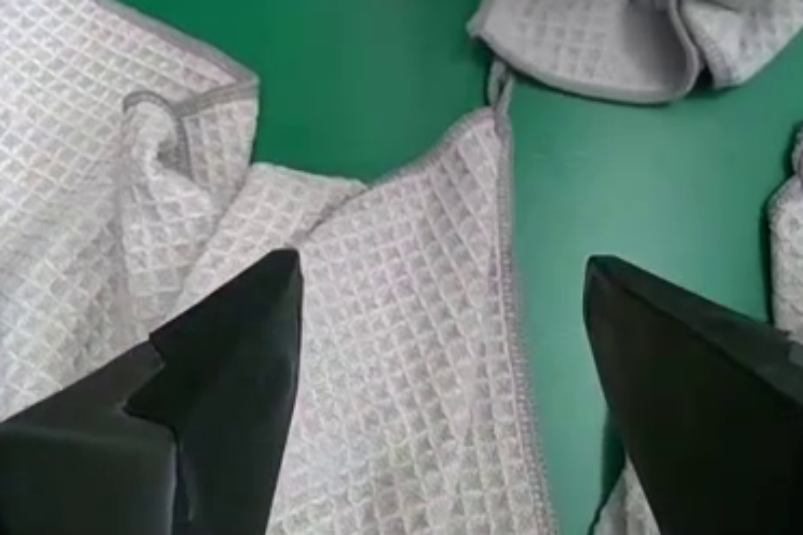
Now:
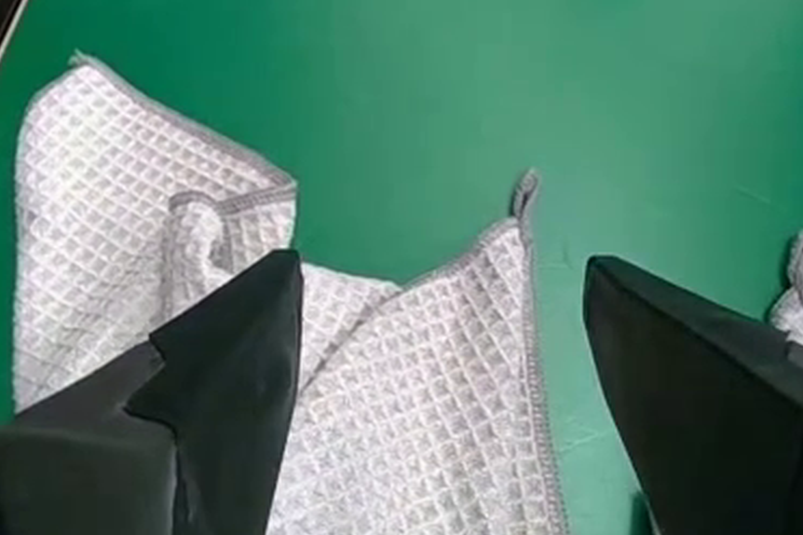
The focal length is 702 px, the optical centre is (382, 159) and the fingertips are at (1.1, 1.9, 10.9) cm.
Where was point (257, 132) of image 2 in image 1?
[216, 27]
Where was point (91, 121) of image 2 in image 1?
[44, 22]
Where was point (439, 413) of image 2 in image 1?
[403, 313]
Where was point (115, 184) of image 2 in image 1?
[72, 87]
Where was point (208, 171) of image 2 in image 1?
[167, 70]
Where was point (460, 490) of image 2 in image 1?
[423, 391]
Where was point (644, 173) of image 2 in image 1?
[635, 55]
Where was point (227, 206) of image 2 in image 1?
[186, 106]
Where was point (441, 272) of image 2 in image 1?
[410, 169]
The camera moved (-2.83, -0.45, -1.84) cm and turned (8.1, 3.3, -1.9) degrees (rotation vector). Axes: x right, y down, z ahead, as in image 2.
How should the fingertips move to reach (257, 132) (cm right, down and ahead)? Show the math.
Match in image 1: (216, 27)
Lens distortion: small
Corrected for the turn = (216, 27) rotated by (-8.1, -3.3, 1.9) degrees = (179, 120)
Parallax in x = 179 - 257 = -78 px
Pixels from centre = 179 - 382 = -203 px
Depth = (focal length * move right - pixels from centre * move ahead) / parallax = (702 * (-2.83) - (-203) * (-1.84)) / (-78) = (-1986.66 - 373.52) / (-78) = -2360.18 / (-78) = 30.3 cm
Right of the camera = (x - centre x) * depth / focal length = (257 - 382) * 30.3 / 702 = -5.4 cm
Down from the camera = (y - centre y) * depth / focal length = (132 - 159) * 30.3 / 702 = -1.2 cm
Offset = (right, down, depth) - fingertips = (-5.4, -1.2, 30.3) - (1.1, 1.9, 10.9) = (-6.5, -3.1, 19.4) cm
Between the fingers? no
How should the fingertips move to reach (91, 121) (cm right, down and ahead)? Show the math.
Match in image 1: (44, 22)
Lens distortion: small
Corrected for the turn = (44, 22) rotated by (-8.1, -3.3, 1.9) degrees = (3, 109)
Parallax in x = 3 - 91 = -88 px
Pixels from centre = 3 - 382 = -379 px
Depth = (focal length * move right - pixels from centre * move ahead) / parallax = (702 * (-2.83) - (-379) * (-1.84)) / (-88) = (-1986.66 - 697.36) / (-88) = -2684.02 / (-88) = 30.5 cm
Right of the camera = (x - centre x) * depth / focal length = (91 - 382) * 30.5 / 702 = -12.6 cm
Down from the camera = (y - centre y) * depth / focal length = (121 - 159) * 30.5 / 702 = -1.7 cm
Offset = (right, down, depth) - fingertips = (-12.6, -1.7, 30.5) - (1.1, 1.9, 10.9) = (-13.7, -3.6, 19.6) cm
Between the fingers? no
